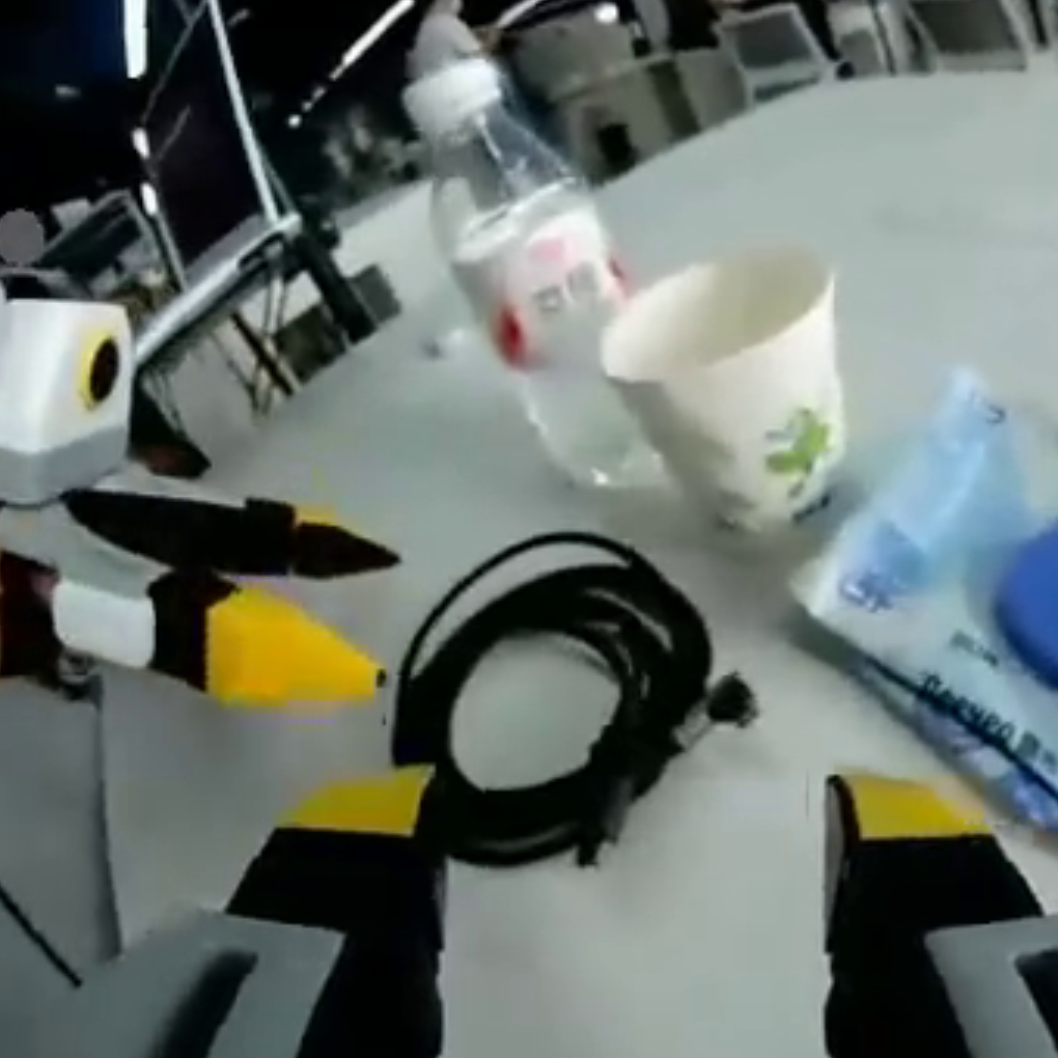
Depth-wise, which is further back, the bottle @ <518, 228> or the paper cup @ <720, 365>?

the bottle

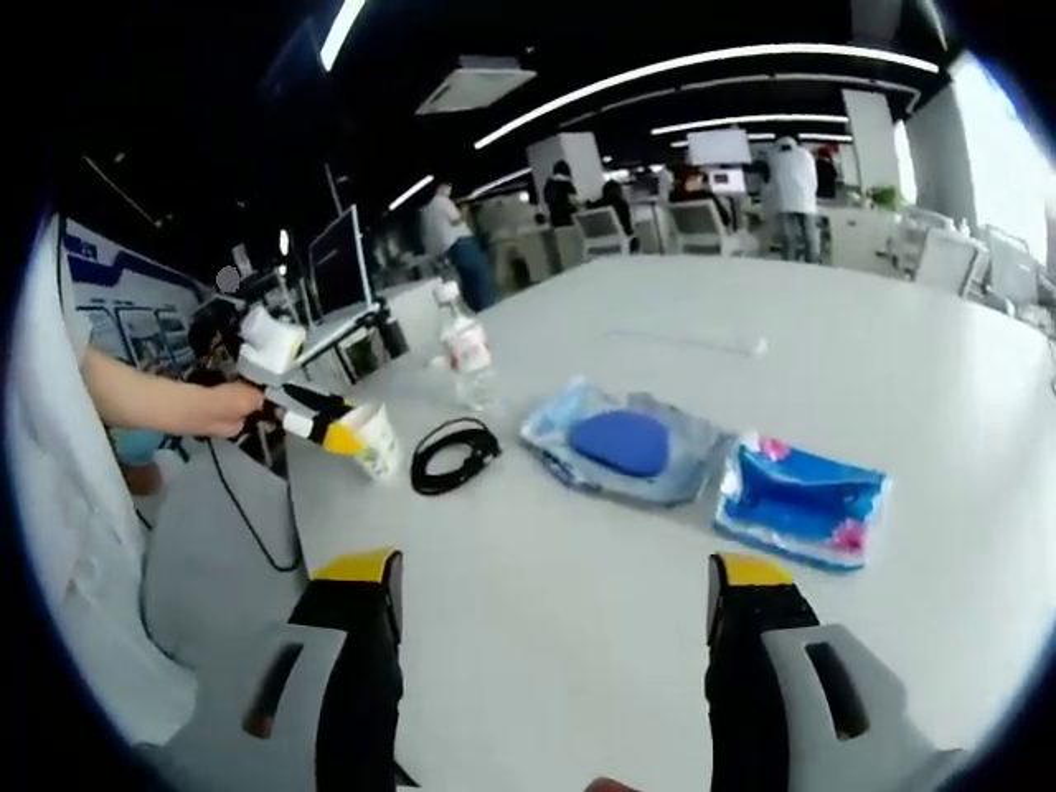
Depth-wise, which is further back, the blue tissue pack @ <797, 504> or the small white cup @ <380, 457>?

the small white cup

